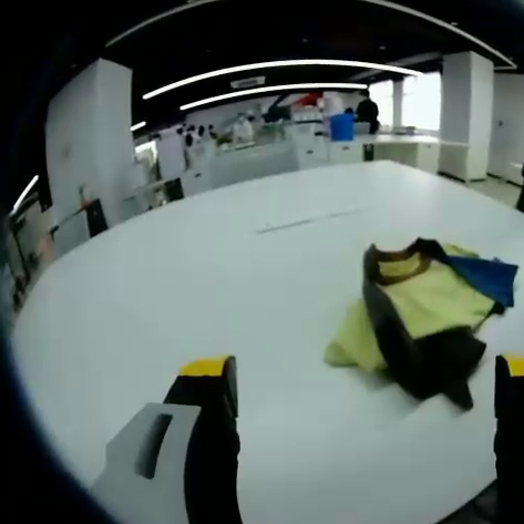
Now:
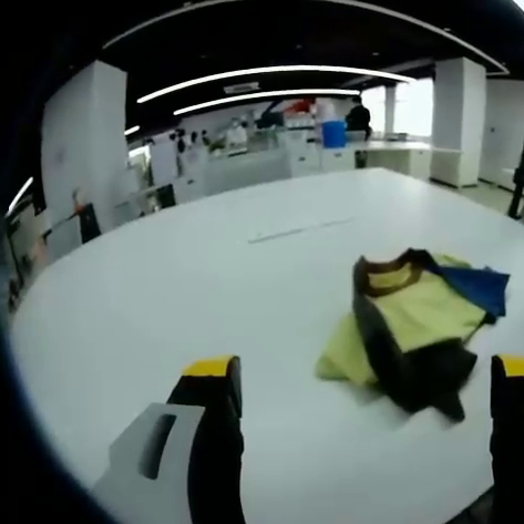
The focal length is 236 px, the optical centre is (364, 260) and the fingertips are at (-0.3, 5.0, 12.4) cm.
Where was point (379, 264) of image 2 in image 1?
[388, 253]
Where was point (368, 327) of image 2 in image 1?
[378, 314]
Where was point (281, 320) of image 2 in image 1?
[290, 309]
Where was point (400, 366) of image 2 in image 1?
[410, 353]
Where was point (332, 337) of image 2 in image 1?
[342, 323]
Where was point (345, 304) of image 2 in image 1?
[355, 291]
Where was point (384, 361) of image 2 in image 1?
[394, 348]
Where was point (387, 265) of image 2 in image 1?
[396, 254]
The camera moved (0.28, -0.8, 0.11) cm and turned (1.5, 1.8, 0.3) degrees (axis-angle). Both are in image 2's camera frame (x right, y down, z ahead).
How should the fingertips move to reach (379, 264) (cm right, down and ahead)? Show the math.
In image 1: (388, 253)
Lens distortion: small
Corrected for the turn = (388, 253) rotated by (-1.5, -1.8, -0.3) degrees = (381, 259)
Parallax in y = 259 − 264 = -5 px, too small to triangulate
Depth ≈ 34.3 cm
Right of the camera = (x − centre x) × depth / focal length = (379 − 364) × 34.3 / 236 = 2.2 cm
Down from the camera = (y − centre y) × depth / focal length = (264 − 260) × 34.3 / 236 = 0.6 cm
From the fingertips = (right, down, depth) − fingertips = (2.2, 0.6, 34.3) − (-0.3, 5.0, 12.4) = (2.5, -4.4, 21.9) cm
Between the fingers? no
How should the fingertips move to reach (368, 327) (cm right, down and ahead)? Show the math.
In image 1: (378, 314)
Lens distortion: small
Corrected for the turn = (378, 314) rotated by (-1.5, -1.8, -0.3) degrees = (371, 320)
Parallax in y = 320 − 327 = -7 px, too small to triangulate
Depth ≈ 21.5 cm
Right of the camera ≈ 0.4 cm
Down from the camera ≈ 6.3 cm
From the fingertips = (right, down, depth) − fingertips = (0.4, 6.3, 21.5) − (-0.3, 5.0, 12.4) = (0.7, 1.3, 9.1) cm
Between the fingers? no
